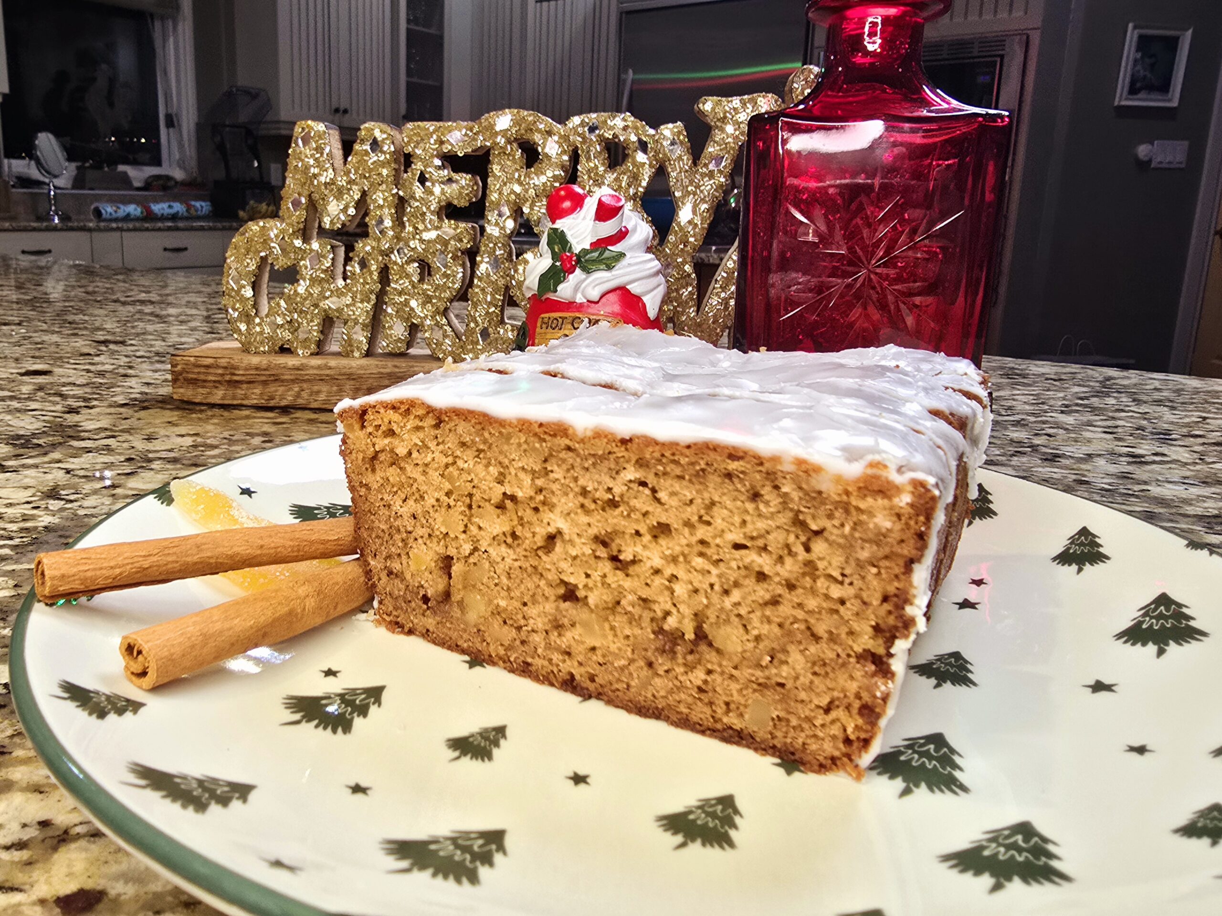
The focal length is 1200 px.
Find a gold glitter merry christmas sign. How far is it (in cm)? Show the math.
Pixel: (443, 249)
Edge pixels: (223, 283), (804, 88)
Apparent span = sqrt((804 - 223)^2 + (283 - 88)^2) = 613 px
Real span: about 18.9 cm
Distance from the camera = focal length * real span / apparent span = 1200 * 18.9 / 613 = 37.0 cm
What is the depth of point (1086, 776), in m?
0.190
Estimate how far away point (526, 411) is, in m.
0.220
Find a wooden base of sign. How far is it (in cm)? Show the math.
Pixel: (285, 375)
Edge pixels: (170, 377), (439, 365)
Apparent span = sqrt((439 - 170)^2 + (377 - 365)^2) = 269 px
Real span: about 8.2 cm
Distance from the camera = focal length * real span / apparent span = 1200 * 8.2 / 269 = 36.6 cm
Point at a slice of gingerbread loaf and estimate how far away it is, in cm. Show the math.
Pixel: (679, 527)
Edge pixels: (356, 497), (952, 551)
Apparent span = sqrt((952 - 356)^2 + (551 - 497)^2) = 598 px
Real span: about 10.9 cm
Distance from the camera = focal length * real span / apparent span = 1200 * 10.9 / 598 = 21.9 cm
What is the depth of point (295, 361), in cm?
36.7
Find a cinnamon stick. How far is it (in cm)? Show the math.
Pixel: (186, 557)
Edge pixels: (34, 579), (354, 532)
Apparent span = sqrt((354 - 34)^2 + (579 - 532)^2) = 323 px
Real span: about 5.9 cm
Distance from the camera = focal length * real span / apparent span = 1200 * 5.9 / 323 = 21.9 cm
